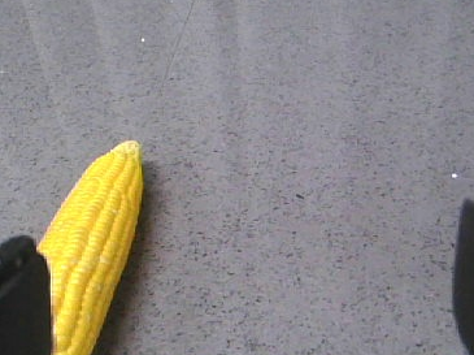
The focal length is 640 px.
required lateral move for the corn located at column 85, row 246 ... left
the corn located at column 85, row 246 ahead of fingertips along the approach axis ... 7.5 inches
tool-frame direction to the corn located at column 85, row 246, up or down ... down
